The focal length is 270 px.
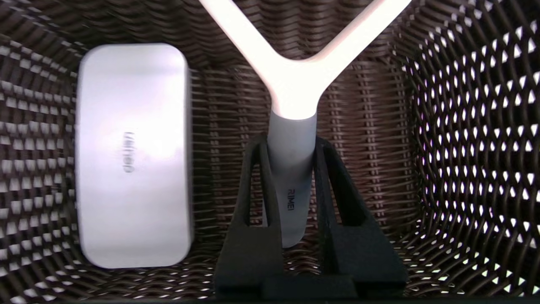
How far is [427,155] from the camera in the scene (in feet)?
0.611

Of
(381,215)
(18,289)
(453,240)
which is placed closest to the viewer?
(18,289)

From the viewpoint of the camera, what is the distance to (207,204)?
185 mm

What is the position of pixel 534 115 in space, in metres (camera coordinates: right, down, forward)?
(0.123, -0.018, 0.125)

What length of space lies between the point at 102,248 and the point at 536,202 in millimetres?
220

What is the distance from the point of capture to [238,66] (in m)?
0.192

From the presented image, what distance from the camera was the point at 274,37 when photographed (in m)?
0.168

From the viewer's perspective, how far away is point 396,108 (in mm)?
194

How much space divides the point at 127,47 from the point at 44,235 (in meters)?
0.120

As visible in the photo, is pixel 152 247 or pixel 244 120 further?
pixel 244 120

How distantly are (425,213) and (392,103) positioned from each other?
0.081m

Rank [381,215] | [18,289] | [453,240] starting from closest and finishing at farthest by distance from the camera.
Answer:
1. [18,289]
2. [453,240]
3. [381,215]

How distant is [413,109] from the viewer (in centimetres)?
19.4

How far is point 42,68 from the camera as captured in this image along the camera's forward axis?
0.516ft

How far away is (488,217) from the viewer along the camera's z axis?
0.487 feet

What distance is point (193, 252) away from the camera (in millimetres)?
181

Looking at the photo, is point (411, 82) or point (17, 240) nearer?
point (17, 240)

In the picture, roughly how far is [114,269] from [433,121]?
22.8 cm

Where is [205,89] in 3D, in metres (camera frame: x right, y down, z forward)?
(-0.045, -0.045, 0.191)

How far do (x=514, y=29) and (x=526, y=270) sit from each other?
11.5 cm

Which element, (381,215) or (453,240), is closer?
(453,240)

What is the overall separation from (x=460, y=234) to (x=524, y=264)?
0.117ft

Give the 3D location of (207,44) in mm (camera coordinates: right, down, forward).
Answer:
(-39, -69, 170)
